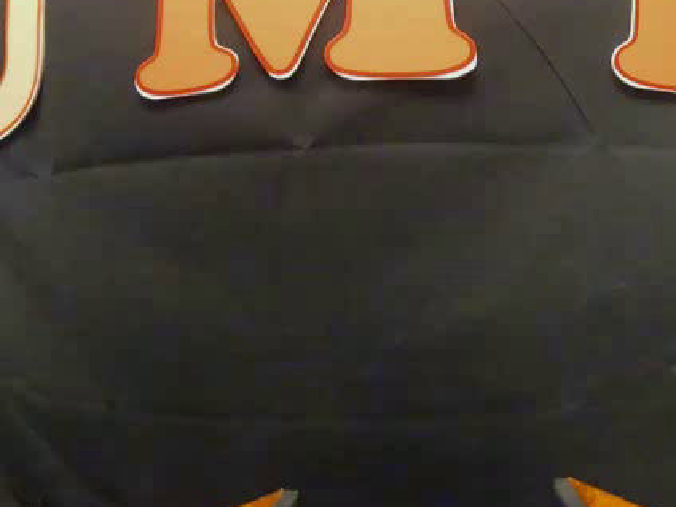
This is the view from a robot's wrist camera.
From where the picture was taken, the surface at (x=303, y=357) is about 0.61 m away.
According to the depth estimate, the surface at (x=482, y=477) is 0.63 m from the camera.
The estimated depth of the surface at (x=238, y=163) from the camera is 0.56 m.
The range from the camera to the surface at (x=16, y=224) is 0.63 m.
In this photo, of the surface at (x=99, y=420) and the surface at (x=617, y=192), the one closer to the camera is the surface at (x=617, y=192).
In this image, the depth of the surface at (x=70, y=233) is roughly 0.62 m.
